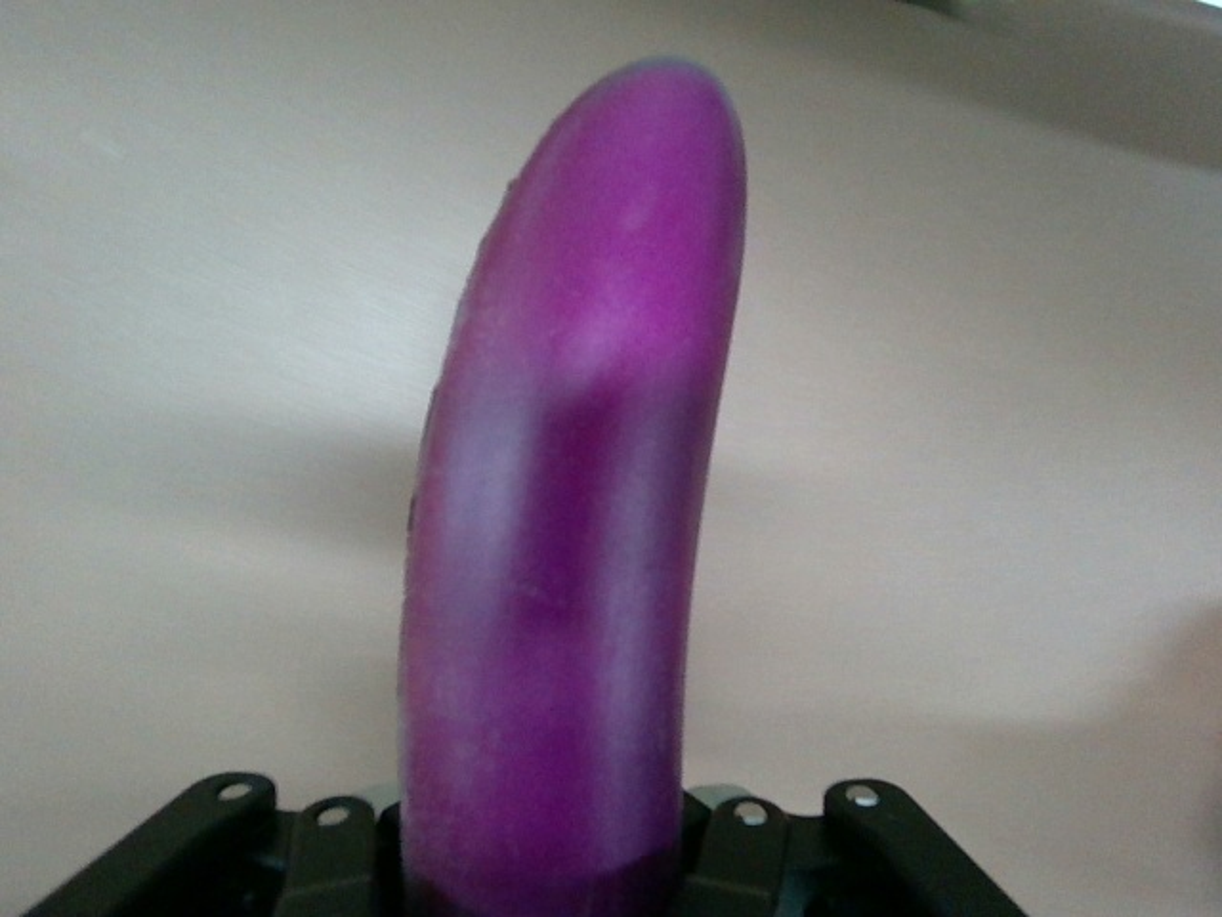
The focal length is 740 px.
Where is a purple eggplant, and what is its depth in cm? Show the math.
Location: (579, 390)
Endpoints: (419, 473), (700, 502)
Span in the image = sqrt((700 - 419)**2 + (502 - 473)**2) = 282 px
True span ~ 4.2 cm
Distance = focal length * true span / span in the image = 740 * 4.2 / 282 = 11.0 cm
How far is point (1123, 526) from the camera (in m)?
0.262
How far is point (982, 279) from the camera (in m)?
0.246
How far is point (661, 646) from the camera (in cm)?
10.6
